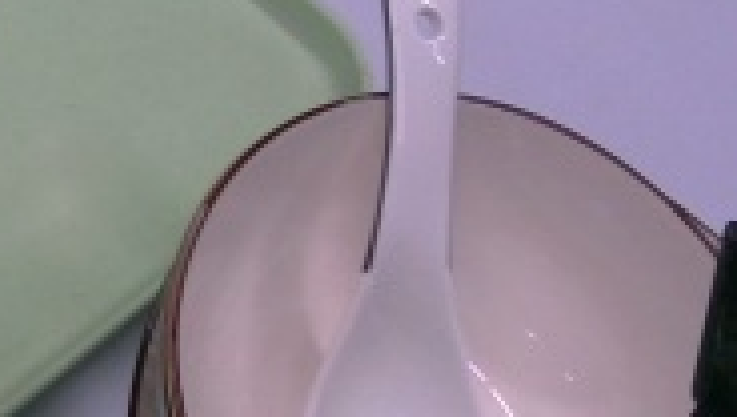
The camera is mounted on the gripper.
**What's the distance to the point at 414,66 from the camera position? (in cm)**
17.7 cm from the camera.

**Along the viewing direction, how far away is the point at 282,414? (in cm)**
It's about 18.3 cm away.

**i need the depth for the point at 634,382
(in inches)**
Approximately 7.7 in.

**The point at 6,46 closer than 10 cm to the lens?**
No

